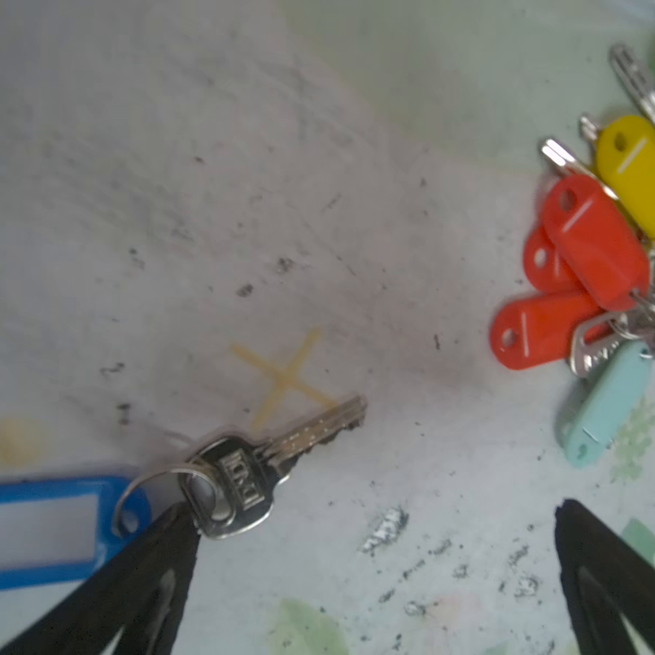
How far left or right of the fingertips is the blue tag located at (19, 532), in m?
left by 0.087
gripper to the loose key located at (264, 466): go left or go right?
left
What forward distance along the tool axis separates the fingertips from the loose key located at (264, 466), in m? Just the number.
0.015
